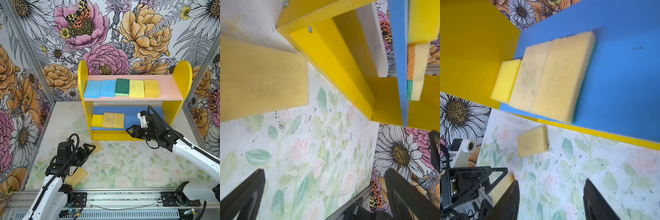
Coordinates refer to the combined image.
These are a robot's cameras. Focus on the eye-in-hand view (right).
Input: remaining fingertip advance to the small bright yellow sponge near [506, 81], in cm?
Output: about 19.6 cm
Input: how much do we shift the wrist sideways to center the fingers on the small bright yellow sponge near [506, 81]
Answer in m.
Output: 0.090 m left
